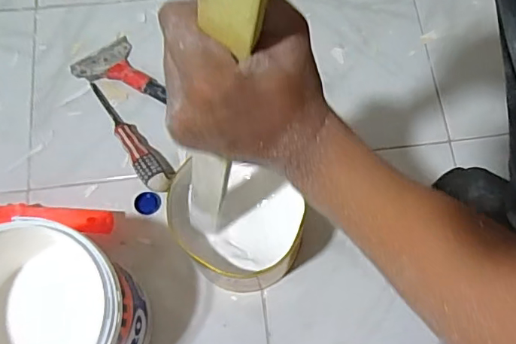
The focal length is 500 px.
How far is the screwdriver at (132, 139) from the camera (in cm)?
69.5
